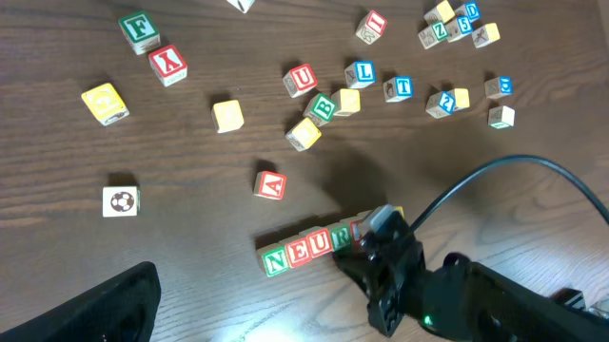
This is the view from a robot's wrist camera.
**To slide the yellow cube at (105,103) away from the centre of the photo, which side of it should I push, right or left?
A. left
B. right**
B.

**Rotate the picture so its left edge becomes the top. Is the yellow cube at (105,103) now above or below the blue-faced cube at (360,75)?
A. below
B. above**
B.

